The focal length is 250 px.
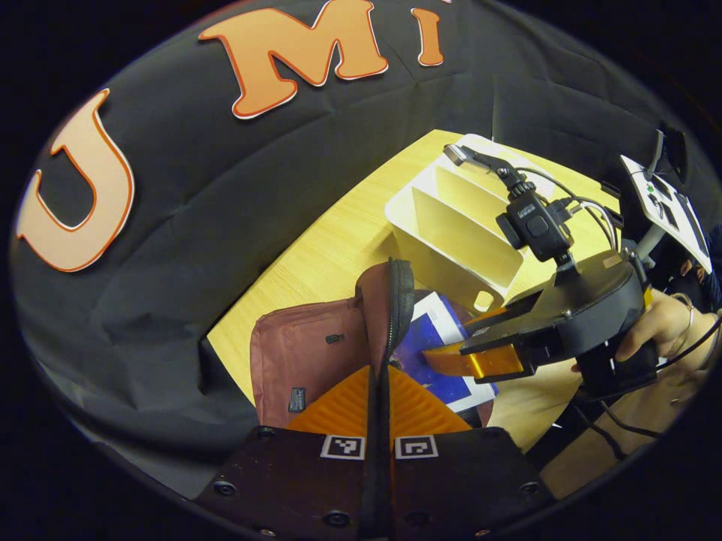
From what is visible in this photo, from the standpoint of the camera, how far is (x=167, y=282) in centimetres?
34.2

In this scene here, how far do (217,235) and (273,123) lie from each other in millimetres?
246

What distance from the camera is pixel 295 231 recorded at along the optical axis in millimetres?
582

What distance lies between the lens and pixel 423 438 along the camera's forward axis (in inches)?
2.48

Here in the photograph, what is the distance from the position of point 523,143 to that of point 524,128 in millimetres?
100

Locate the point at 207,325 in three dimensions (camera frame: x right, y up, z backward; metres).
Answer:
(-0.389, -0.154, -0.502)

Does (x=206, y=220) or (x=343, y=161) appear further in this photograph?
(x=343, y=161)

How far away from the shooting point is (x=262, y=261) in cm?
54.9

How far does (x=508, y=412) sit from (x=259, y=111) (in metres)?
0.709

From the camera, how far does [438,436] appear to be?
6.3cm

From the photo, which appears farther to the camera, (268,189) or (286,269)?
(286,269)

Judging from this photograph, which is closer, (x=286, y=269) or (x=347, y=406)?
(x=347, y=406)

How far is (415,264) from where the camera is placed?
0.432 metres

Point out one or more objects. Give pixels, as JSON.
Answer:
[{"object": "schoolbag", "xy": [311, 352]}]

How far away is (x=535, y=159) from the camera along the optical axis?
1.935 ft

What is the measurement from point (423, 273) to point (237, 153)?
1.334 feet

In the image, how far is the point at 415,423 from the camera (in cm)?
7.9

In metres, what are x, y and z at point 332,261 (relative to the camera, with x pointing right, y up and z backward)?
(-0.066, 0.023, -0.558)
